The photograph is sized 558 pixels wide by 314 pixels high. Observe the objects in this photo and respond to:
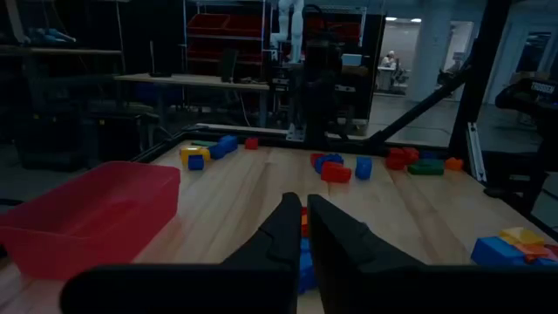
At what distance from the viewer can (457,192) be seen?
1.853 ft

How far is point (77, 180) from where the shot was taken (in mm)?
387

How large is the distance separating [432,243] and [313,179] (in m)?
0.251

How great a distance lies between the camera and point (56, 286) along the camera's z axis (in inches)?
11.64

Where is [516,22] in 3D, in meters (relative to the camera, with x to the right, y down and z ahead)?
(3.469, -2.026, 4.115)

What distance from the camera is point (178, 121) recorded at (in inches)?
143.48

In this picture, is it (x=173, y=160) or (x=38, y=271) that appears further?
(x=173, y=160)

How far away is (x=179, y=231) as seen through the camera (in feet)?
1.300

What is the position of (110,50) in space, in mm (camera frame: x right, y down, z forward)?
(-2138, -1373, 3500)

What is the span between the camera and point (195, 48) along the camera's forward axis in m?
3.562

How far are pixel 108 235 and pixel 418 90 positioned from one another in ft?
15.350

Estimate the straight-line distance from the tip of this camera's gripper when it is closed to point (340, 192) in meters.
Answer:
0.440

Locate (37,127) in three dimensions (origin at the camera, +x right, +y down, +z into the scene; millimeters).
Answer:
(-2111, -278, 2423)

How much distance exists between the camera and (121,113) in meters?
2.366

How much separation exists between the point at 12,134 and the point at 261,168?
2943mm

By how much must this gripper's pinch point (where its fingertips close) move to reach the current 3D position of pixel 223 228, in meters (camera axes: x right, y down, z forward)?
(-0.094, 0.080, 0.301)

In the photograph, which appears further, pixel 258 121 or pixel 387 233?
pixel 258 121

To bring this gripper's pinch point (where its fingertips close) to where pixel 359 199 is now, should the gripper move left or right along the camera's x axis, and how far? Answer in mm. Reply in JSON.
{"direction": "right", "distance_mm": 134}

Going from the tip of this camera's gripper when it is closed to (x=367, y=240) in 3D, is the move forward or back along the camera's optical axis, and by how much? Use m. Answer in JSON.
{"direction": "back", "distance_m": 0.041}

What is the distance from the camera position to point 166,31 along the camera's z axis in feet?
11.722

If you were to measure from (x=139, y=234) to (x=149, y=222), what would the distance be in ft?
0.077

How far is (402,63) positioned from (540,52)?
2.004 meters

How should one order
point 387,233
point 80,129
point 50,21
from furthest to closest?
point 50,21
point 80,129
point 387,233

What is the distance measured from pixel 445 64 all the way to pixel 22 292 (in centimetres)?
496.3

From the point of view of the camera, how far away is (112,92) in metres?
3.294

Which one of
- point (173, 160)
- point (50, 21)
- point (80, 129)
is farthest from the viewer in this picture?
point (50, 21)
